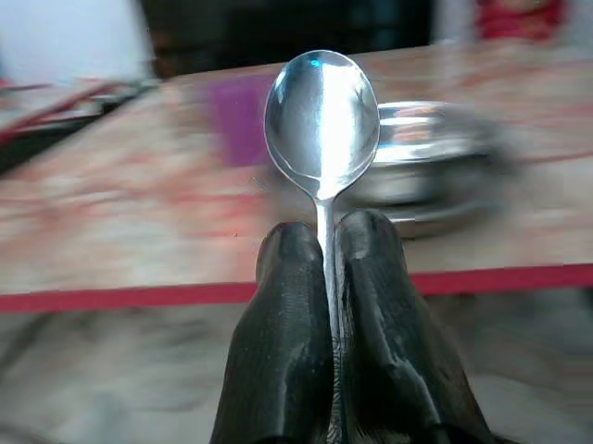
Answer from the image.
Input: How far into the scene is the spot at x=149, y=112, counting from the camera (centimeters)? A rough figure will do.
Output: 75 centimetres
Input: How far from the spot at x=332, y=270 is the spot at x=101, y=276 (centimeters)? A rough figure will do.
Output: 24 centimetres
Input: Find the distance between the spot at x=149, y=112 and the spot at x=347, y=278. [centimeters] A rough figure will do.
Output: 77 centimetres
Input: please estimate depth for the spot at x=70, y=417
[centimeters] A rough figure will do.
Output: 89 centimetres
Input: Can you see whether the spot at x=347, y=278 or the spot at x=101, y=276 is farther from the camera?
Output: The spot at x=101, y=276
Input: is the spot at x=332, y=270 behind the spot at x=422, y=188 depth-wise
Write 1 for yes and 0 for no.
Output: 0
